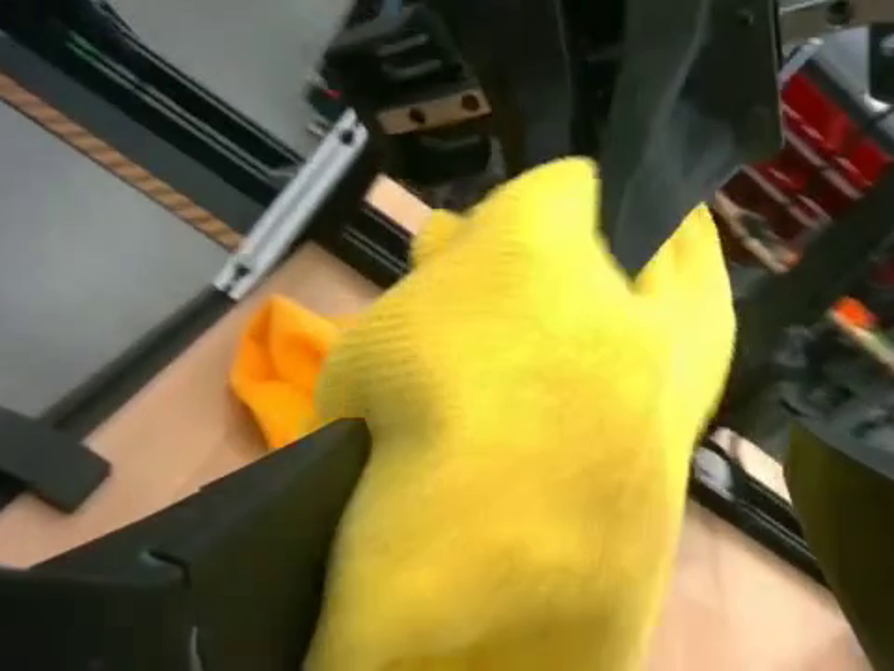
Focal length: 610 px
In the photo, does the orange towel seen at (x=287, y=336) appear to the left of the hand?
=> Yes.
